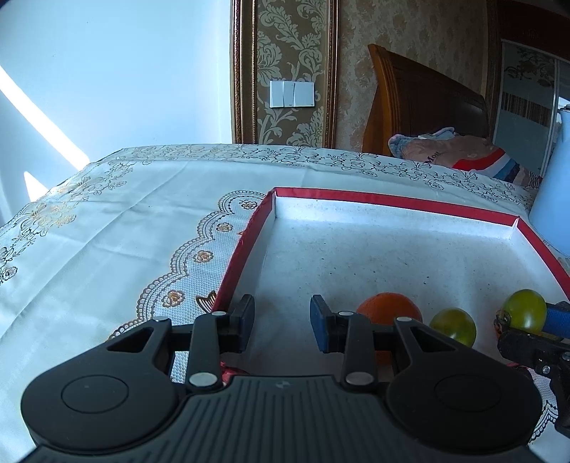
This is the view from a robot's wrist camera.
what is distance of the spot at pixel (x=120, y=328) to the camera
a: 12.3 inches
b: 6.2 inches
b
which one closer to camera, the spot at pixel (x=183, y=134) or the spot at pixel (x=143, y=52)?
a: the spot at pixel (x=143, y=52)
b: the spot at pixel (x=183, y=134)
a
Guess how far the spot at pixel (x=179, y=298) is from the lens.
a: 31.7 inches
b: 12.0 inches
c: 19.5 inches
d: 7.4 inches
d
Depth difference? the spot at pixel (x=425, y=160) vs. the spot at pixel (x=279, y=353).
a: 28.7 inches
b: 49.4 inches
a
What distance separates the spot at pixel (x=120, y=328) from the spot at pixel (x=183, y=134)?
a: 15.7 inches
b: 28.2 inches
c: 50.8 inches
b
Range to the spot at pixel (x=73, y=222)?
a: 19.7 inches
b: 35.6 inches
c: 10.8 inches
c
How much distance lies between the spot at pixel (x=279, y=353) and the spot at pixel (x=143, y=52), point to point?
a: 119.6 inches
b: 61.7 inches
c: 31.9 inches
c
